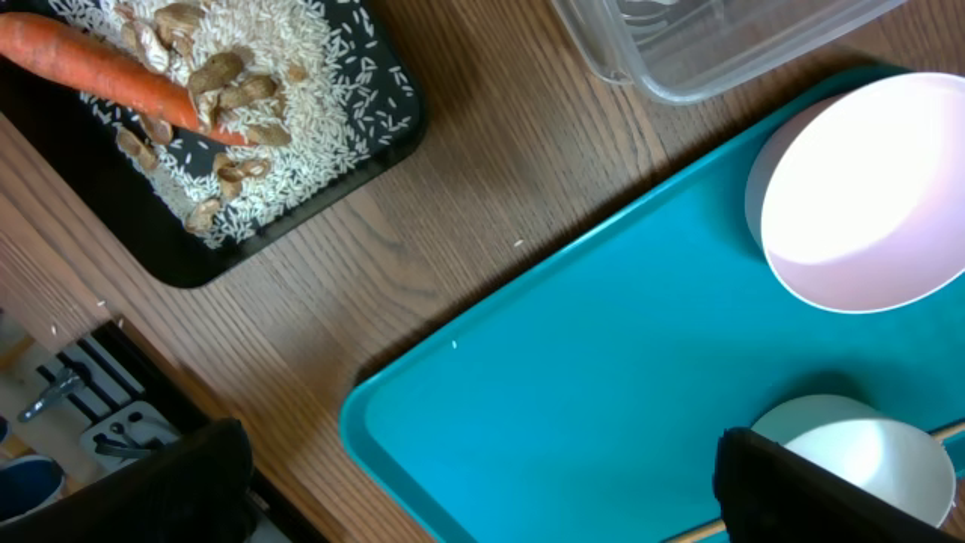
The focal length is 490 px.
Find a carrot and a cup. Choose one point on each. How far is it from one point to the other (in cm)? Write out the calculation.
Carrot: at (49, 47), depth: about 24.4 cm
Cup: at (876, 451), depth: about 34.8 cm
Offset across the image: about 55.6 cm
Depth offset = 34.8 - 24.4 = 10.4 cm
Distance = sqrt(offset across the image^2 + depth offset^2) = sqrt(55.6^2 + 10.4^2) = 56.6 cm
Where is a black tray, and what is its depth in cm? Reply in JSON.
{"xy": [41, 106], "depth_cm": 27.2}
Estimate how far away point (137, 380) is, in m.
0.33
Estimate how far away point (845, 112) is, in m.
0.26
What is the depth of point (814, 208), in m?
0.28
